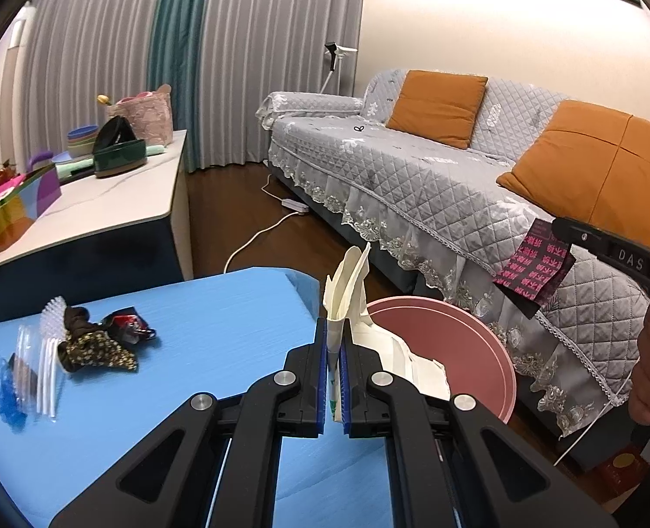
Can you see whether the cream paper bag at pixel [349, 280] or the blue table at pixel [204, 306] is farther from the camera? It would be the blue table.
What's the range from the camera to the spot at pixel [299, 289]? Estimated at 42 cm.
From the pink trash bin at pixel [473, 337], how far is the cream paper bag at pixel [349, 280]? It's about 33 cm.
